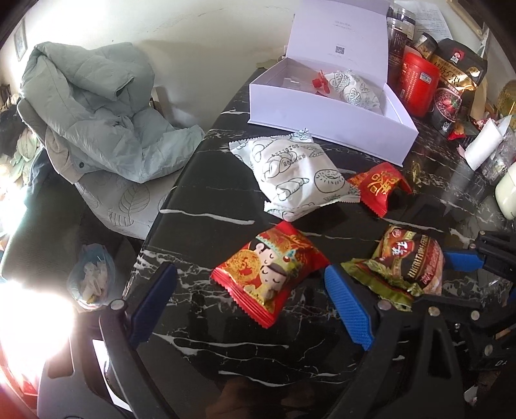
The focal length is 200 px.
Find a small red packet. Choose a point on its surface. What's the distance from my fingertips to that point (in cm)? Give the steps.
Where the fingertips would meet: at (251, 258), depth ≈ 13.1 cm
Small red packet: at (260, 275), depth ≈ 11.4 cm
Ahead = object depth - fingertip depth = 11.4 - 13.1 = -1.7 cm
Right of the fingertips ≈ 0.5 cm
Down from the fingertips ≈ 0.7 cm
Total distance = √(ahead² + right² + down²) = √((-1.7)² + 0.5² + 0.7²) = 1.9 cm
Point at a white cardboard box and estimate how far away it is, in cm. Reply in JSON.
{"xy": [307, 55], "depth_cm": 31.7}
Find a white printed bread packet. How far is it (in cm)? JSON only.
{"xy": [353, 91], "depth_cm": 26.5}
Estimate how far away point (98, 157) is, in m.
0.405
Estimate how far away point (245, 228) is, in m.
0.165
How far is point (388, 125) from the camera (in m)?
0.179
